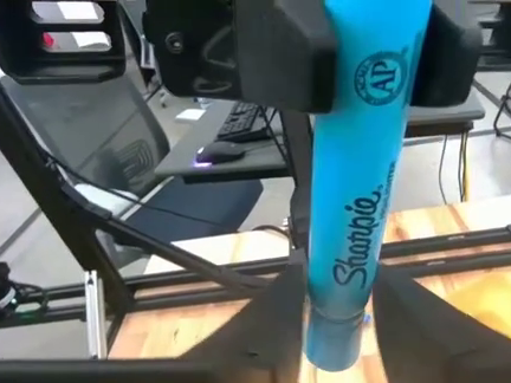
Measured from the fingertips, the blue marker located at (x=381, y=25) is 2.7 in away.
